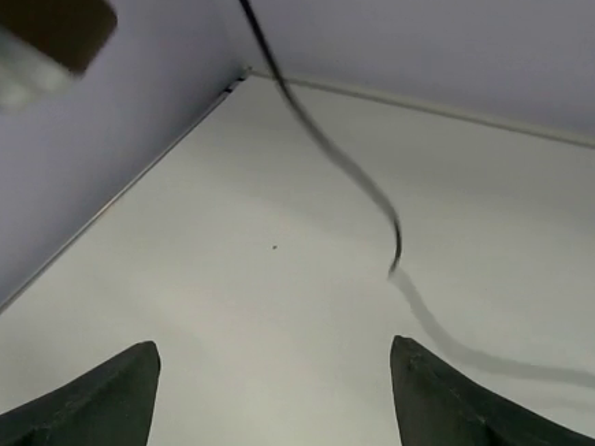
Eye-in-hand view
Ignoring sideways offset, the headphones near (x=6, y=25) are ahead of the fingertips along the gripper's pointing direction by 6.7 centimeters.
The lateral move that lines the hand up with the headphones near (x=6, y=25) is 7.3 centimeters to the left.
